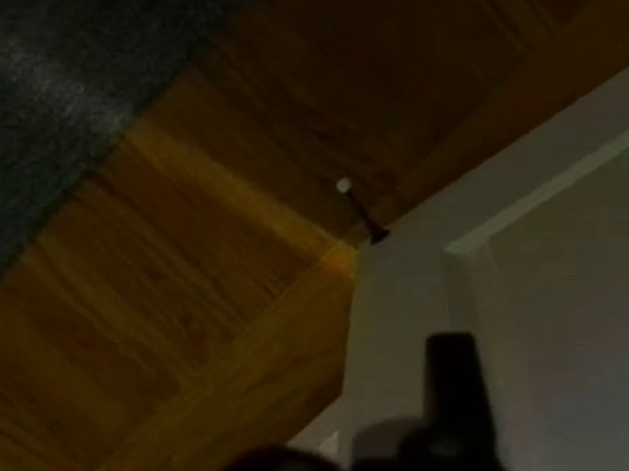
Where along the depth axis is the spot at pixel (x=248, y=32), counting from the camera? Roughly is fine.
The spot at pixel (x=248, y=32) sits about 44 inches away.
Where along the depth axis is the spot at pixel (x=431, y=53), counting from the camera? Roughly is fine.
The spot at pixel (x=431, y=53) sits about 44 inches away.
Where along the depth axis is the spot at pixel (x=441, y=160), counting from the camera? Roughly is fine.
The spot at pixel (x=441, y=160) sits about 45 inches away.
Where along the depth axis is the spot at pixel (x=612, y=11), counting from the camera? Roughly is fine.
The spot at pixel (x=612, y=11) sits about 43 inches away.
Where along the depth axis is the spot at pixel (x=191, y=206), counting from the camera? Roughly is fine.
The spot at pixel (x=191, y=206) sits about 47 inches away.
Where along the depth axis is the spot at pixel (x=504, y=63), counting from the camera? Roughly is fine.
The spot at pixel (x=504, y=63) sits about 44 inches away.
